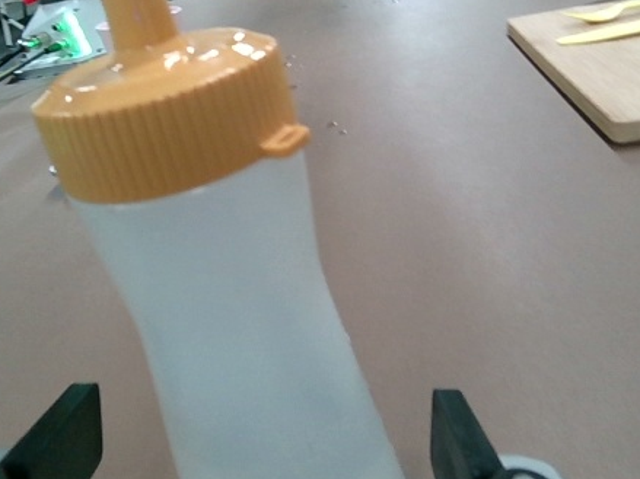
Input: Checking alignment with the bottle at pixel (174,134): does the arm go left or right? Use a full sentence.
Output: The side of the gripper that the bottle at pixel (174,134) is on is the left.
